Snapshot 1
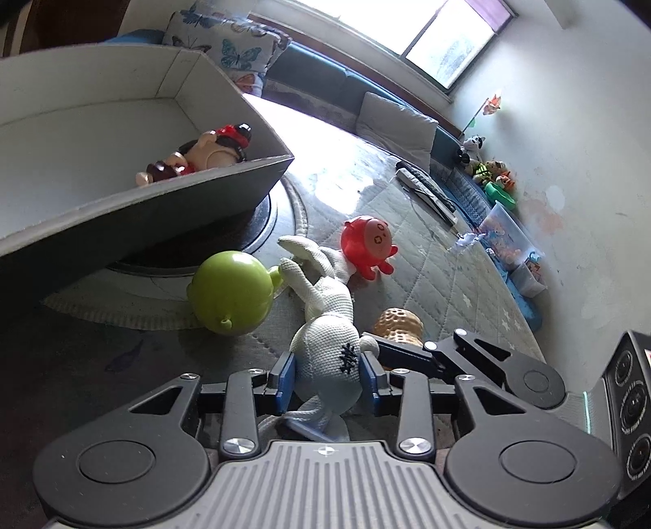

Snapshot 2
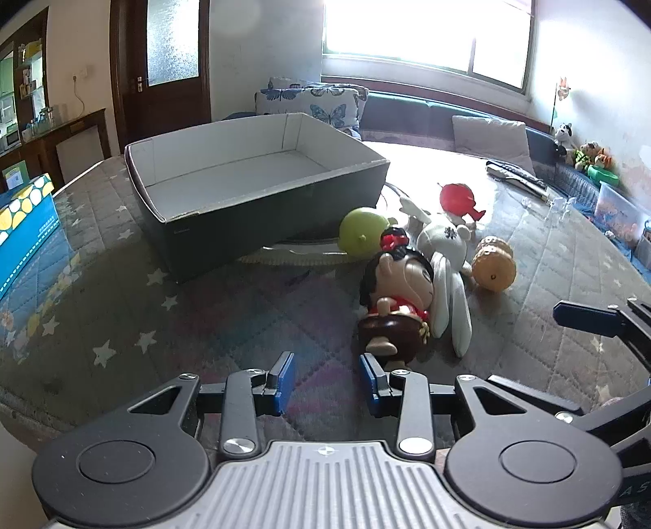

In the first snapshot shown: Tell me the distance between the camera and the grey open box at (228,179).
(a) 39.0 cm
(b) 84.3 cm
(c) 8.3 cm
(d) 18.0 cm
d
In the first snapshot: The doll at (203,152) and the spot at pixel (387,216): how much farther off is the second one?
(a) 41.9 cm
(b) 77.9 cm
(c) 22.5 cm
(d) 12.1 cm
c
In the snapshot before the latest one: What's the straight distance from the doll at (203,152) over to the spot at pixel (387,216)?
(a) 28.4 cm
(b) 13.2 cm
a
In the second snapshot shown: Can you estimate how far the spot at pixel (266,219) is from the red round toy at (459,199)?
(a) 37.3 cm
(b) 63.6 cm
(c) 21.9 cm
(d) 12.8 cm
c
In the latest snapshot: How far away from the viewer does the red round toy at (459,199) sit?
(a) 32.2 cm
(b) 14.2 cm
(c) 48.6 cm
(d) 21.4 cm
a
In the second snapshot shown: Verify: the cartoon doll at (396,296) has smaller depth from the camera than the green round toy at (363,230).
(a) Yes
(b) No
a
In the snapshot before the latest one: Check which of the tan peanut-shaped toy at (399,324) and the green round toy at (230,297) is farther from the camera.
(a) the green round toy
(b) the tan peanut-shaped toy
b
